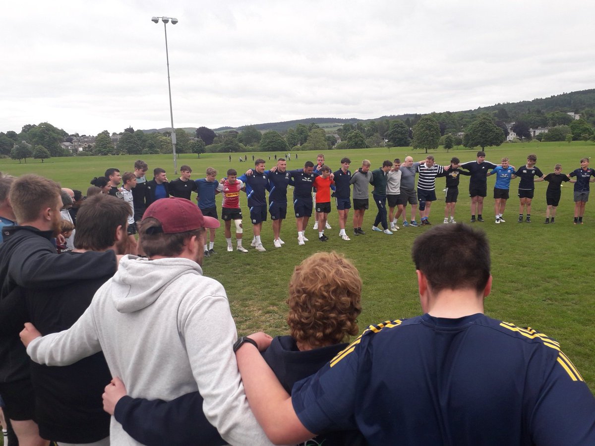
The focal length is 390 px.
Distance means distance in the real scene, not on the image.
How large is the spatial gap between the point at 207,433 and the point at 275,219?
30.6 ft

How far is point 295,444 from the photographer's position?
60.8 inches

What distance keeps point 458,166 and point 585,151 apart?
158 feet

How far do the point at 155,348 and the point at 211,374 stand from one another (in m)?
0.29

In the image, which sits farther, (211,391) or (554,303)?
(554,303)

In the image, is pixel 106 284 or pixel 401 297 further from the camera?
pixel 401 297

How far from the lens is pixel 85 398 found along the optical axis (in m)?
2.23

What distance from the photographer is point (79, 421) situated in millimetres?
2256

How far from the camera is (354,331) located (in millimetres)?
1842

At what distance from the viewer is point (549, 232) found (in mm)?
11641

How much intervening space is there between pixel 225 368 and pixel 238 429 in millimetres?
235

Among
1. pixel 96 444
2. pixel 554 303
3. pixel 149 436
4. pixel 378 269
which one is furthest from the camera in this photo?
pixel 378 269

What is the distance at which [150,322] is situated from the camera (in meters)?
1.67

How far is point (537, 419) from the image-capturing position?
1.20 metres

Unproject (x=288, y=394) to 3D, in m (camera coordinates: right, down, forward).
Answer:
(-0.04, 0.72, 1.62)

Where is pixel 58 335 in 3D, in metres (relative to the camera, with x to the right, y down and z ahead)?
(-1.26, 0.60, 2.04)

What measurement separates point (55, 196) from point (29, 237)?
1.16 ft

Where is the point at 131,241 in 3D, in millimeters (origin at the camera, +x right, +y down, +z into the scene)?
(-1174, 128, 2730)

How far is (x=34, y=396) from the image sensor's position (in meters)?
2.60

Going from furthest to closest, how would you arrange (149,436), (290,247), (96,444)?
(290,247), (96,444), (149,436)

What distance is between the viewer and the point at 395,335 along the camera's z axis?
1.40m

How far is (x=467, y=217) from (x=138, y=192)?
37.9ft

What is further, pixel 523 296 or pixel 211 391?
pixel 523 296
